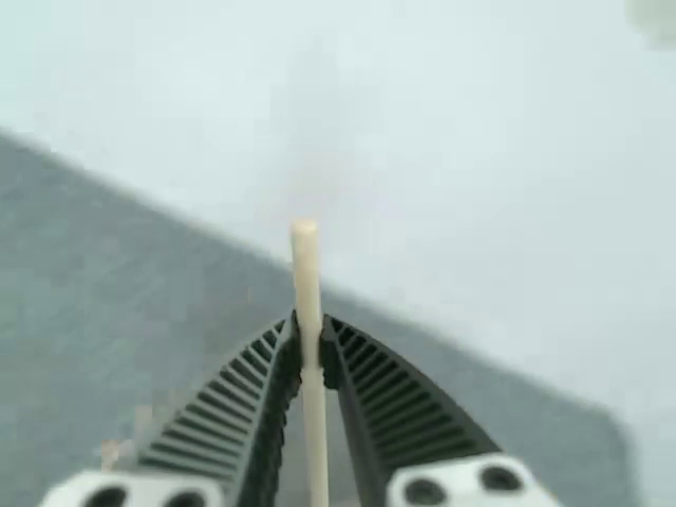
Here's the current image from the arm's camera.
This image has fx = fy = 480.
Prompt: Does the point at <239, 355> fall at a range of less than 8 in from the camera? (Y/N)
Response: Y

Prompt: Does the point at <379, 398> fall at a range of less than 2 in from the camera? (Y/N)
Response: N

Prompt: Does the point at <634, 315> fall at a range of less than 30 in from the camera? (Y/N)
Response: Y

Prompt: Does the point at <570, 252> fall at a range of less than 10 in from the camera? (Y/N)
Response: N

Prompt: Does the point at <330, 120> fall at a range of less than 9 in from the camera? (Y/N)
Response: N

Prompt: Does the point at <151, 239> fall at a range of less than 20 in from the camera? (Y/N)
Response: Y

